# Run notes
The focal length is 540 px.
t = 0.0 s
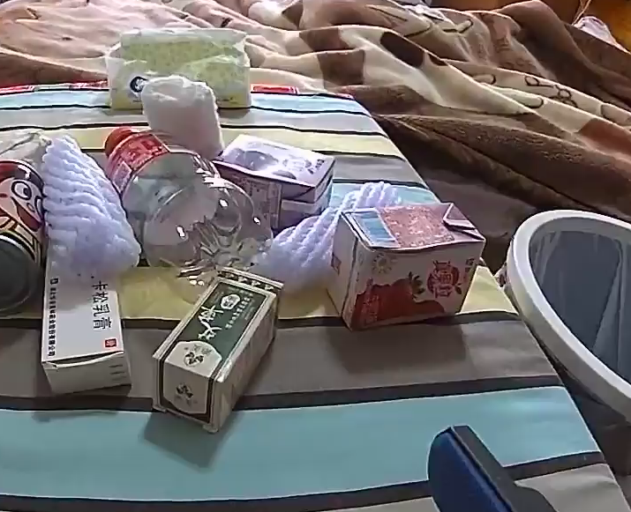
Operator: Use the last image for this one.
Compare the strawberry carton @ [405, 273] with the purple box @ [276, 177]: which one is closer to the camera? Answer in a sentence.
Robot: That would be the strawberry carton.
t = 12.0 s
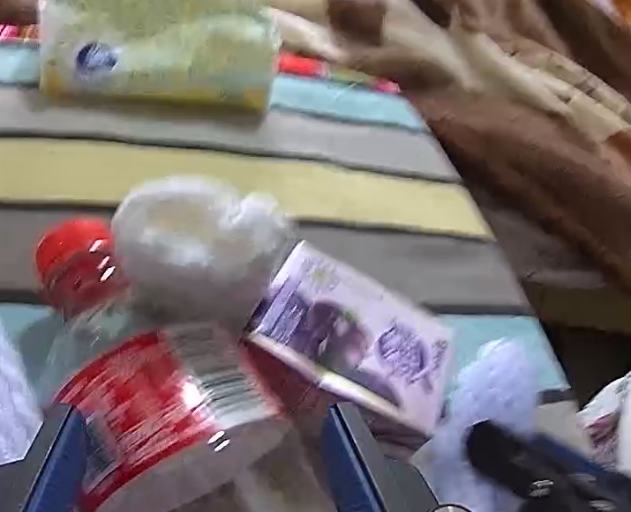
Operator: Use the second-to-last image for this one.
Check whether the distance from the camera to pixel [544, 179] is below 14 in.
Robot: no
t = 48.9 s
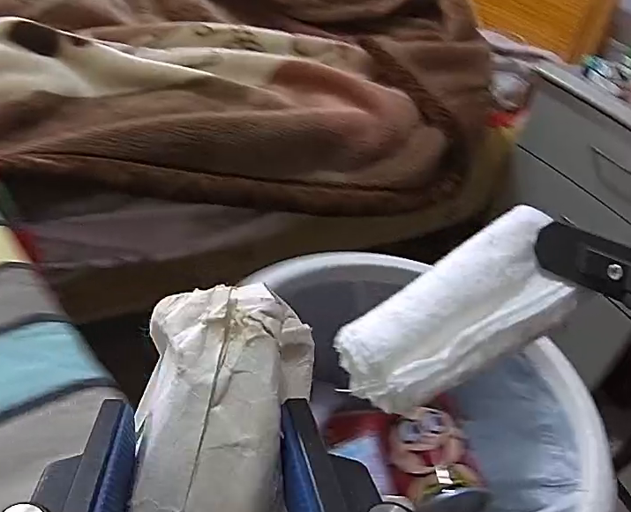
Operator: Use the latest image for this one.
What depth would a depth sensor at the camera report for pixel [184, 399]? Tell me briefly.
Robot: 4.2 in or so.
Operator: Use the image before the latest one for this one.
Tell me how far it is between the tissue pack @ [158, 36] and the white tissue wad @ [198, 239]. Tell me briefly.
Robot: Around 8.2 in.
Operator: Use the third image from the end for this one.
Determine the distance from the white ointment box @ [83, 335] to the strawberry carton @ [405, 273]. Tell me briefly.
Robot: Roughly 6.1 in.
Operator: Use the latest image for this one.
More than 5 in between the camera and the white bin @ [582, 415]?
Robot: yes
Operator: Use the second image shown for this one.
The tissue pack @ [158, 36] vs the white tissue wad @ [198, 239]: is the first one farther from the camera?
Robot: yes
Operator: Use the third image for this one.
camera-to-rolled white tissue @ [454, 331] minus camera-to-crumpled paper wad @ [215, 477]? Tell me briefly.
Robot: 4.3 in.
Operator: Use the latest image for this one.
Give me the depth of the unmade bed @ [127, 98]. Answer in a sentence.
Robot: I'd estimate 24.7 in.
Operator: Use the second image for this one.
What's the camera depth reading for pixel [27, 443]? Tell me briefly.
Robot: 4.2 in from the camera.
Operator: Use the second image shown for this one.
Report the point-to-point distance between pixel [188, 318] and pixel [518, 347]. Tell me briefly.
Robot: Estimated: 5.9 in.
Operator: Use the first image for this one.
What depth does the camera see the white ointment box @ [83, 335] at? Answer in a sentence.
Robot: The depth is 8.2 in.
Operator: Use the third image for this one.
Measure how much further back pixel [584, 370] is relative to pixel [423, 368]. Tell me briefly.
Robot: 29.1 in behind.
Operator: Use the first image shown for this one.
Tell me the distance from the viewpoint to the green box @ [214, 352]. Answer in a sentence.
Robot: It's 8.1 in away.
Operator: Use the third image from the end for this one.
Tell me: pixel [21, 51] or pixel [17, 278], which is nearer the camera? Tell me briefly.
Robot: Should be pixel [17, 278].
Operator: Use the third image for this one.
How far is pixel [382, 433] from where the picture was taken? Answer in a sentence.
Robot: I'd say 12.7 in.
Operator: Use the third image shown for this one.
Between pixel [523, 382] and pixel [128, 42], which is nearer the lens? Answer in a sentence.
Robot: Pixel [523, 382] is in front.
